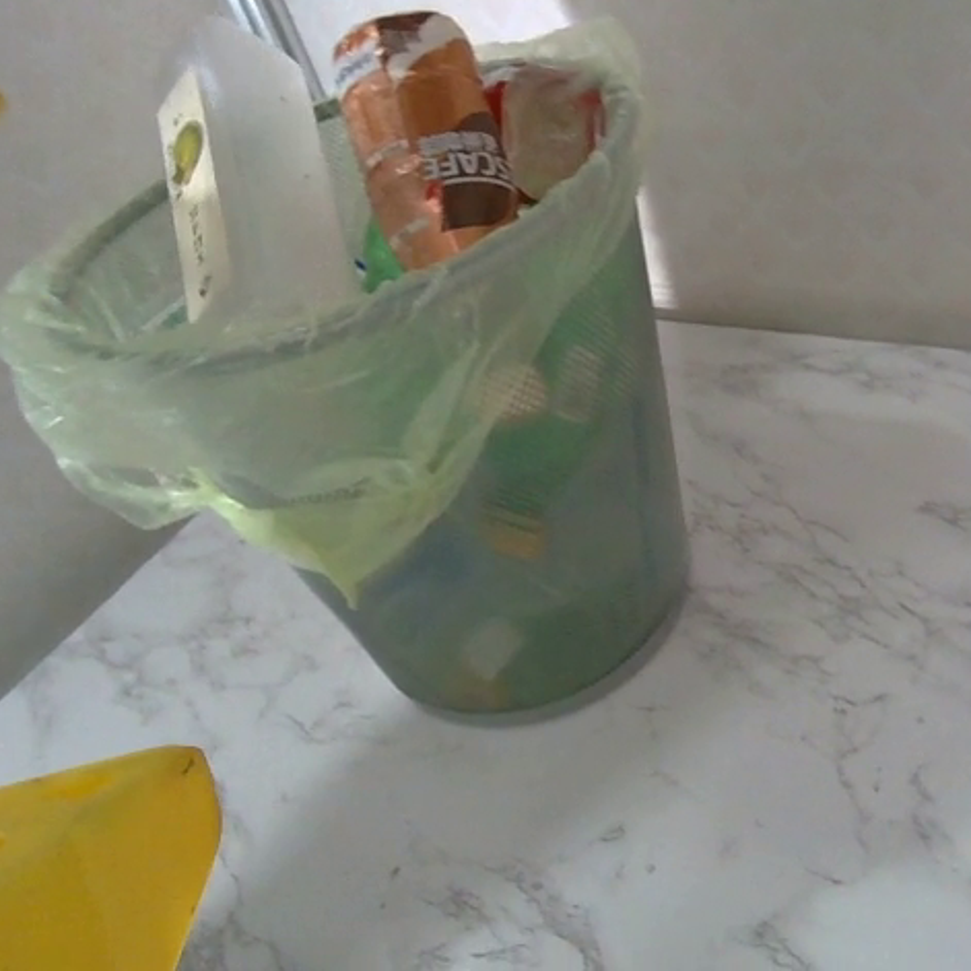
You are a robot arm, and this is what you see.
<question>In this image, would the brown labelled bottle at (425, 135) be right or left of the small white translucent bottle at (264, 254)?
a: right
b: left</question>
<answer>a</answer>
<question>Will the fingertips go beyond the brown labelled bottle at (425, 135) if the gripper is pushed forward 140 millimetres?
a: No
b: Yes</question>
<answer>a</answer>
